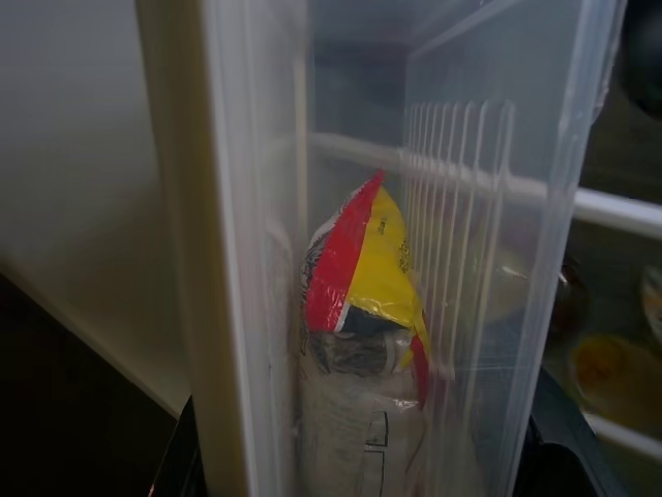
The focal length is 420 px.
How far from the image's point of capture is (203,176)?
7.6 centimetres

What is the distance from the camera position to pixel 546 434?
64mm

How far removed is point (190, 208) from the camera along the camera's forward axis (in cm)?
7.7

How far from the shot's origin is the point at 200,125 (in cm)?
7.4

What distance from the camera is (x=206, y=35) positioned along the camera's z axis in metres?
0.078
